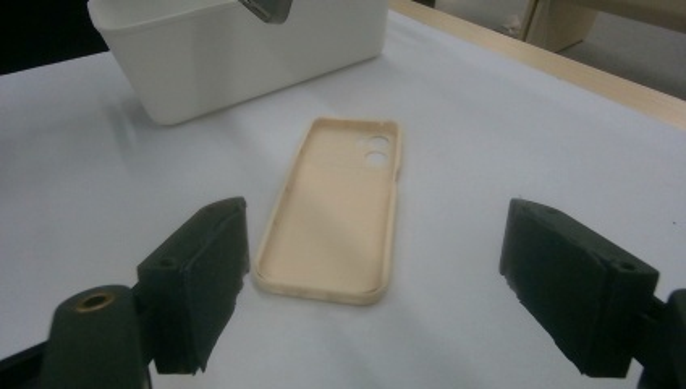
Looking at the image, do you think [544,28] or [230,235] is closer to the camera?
[230,235]

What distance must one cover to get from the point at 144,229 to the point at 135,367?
0.228 meters

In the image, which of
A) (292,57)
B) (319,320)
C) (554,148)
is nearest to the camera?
(319,320)

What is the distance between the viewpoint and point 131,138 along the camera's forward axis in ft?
1.049

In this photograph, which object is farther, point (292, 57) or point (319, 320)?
point (292, 57)

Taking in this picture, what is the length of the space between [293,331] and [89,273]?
14.0 centimetres

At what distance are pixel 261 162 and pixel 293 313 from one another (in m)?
0.135

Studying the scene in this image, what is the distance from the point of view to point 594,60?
180.5 cm

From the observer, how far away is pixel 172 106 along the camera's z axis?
0.313 meters

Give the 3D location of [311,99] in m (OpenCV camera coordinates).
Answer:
(-0.031, -0.094, 0.351)

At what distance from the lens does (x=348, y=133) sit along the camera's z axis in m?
0.310

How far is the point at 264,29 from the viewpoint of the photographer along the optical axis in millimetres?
314

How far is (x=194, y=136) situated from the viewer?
0.317 metres

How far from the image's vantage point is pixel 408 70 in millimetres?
385

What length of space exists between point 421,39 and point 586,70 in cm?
19.9

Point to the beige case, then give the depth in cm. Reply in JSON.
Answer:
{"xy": [337, 214], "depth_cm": 24.6}

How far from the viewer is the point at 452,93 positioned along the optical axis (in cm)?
35.1

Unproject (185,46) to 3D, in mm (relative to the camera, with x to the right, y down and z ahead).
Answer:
(-129, -121, 287)
